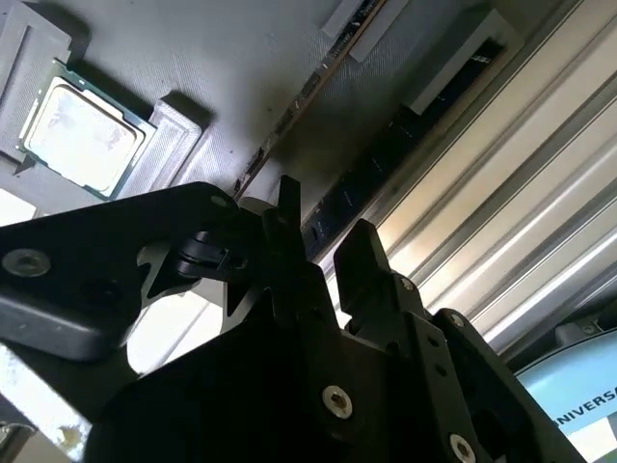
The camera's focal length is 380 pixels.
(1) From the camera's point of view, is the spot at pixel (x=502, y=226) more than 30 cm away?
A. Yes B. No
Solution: B. No
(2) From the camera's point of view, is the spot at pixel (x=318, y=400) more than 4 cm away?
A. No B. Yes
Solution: B. Yes
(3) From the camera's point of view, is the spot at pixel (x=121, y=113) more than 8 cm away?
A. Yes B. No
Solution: A. Yes
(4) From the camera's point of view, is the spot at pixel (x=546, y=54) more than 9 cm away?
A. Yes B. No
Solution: A. Yes
